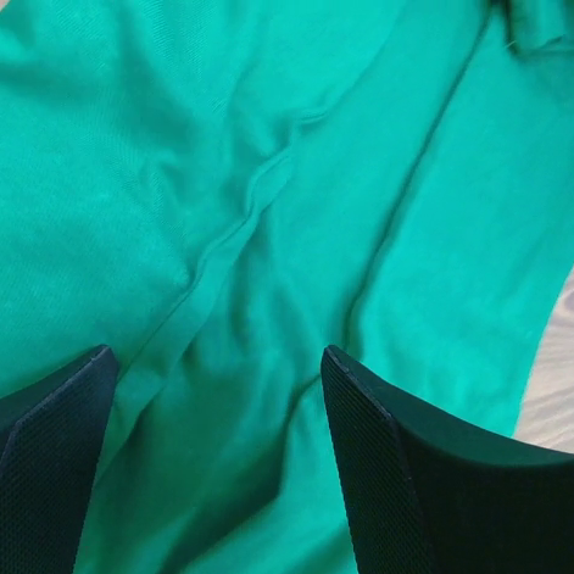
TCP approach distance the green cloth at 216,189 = 6 cm
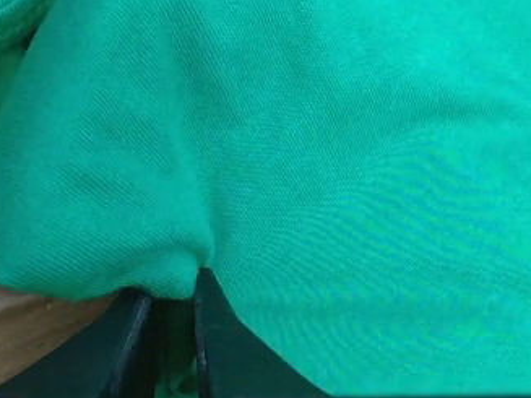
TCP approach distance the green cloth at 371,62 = 4 cm
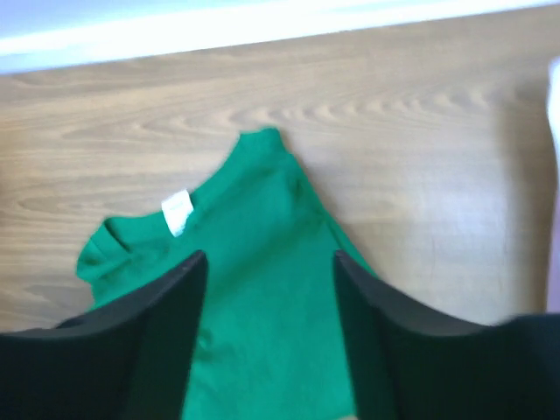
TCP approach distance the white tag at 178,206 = 12 cm
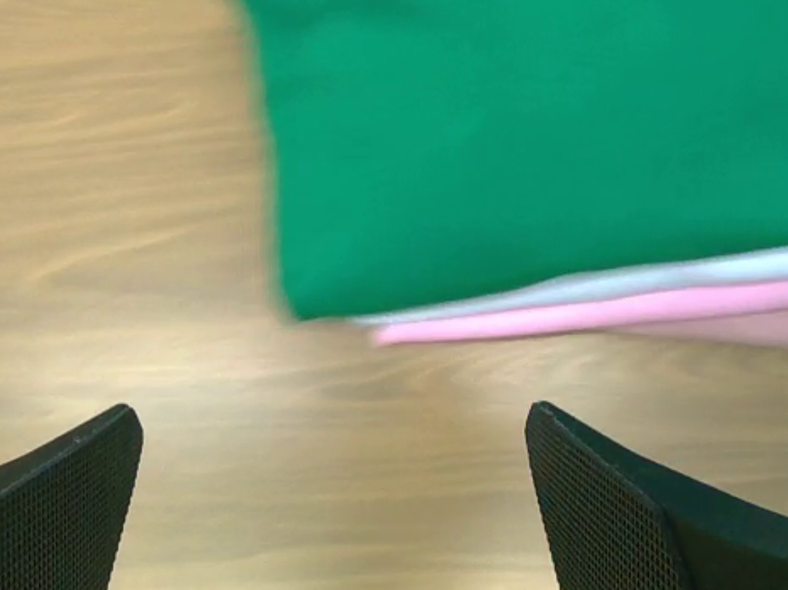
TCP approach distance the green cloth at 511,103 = 15 cm
